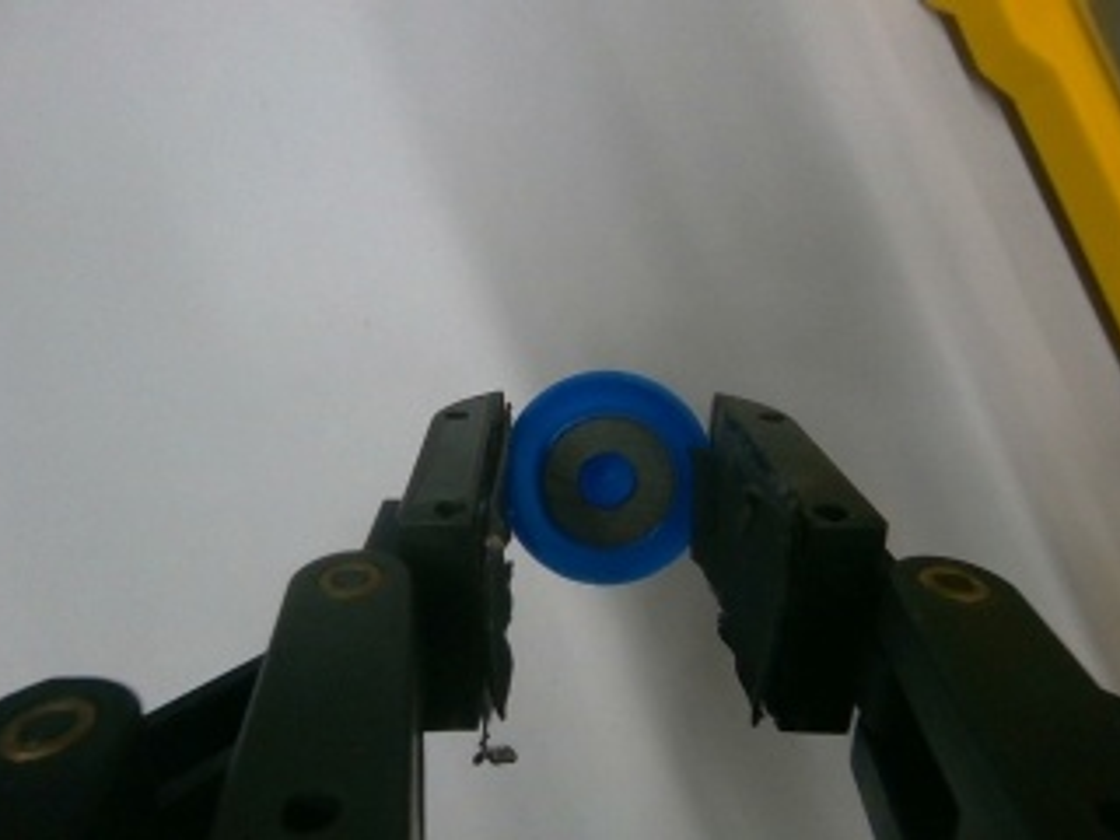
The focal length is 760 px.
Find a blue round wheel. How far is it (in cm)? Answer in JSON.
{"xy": [607, 432], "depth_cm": 8.5}
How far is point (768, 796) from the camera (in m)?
0.178
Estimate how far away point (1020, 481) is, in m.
0.182
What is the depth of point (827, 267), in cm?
18.6
